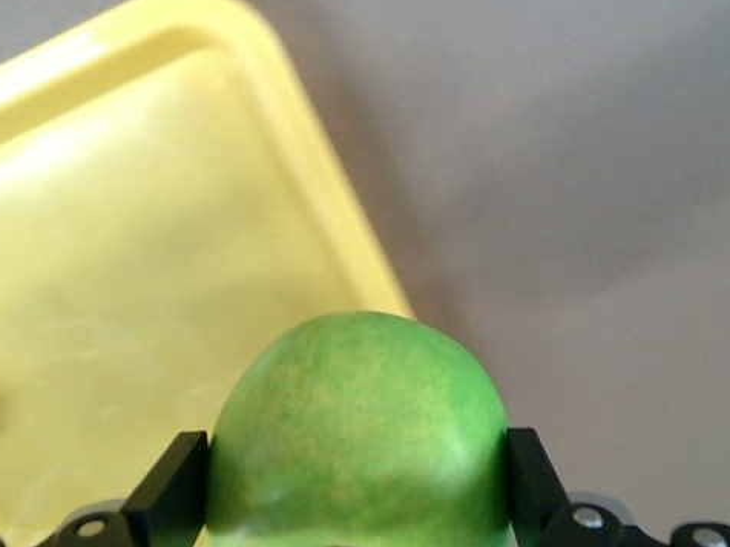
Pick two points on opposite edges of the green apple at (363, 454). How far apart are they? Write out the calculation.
Physical span ≈ 7.1 cm
Edges: (212, 454), (502, 454)
Span in pixels = 502 - 212 = 290 px
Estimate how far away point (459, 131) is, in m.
0.262
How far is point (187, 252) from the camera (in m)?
0.277
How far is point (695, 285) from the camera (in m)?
0.293
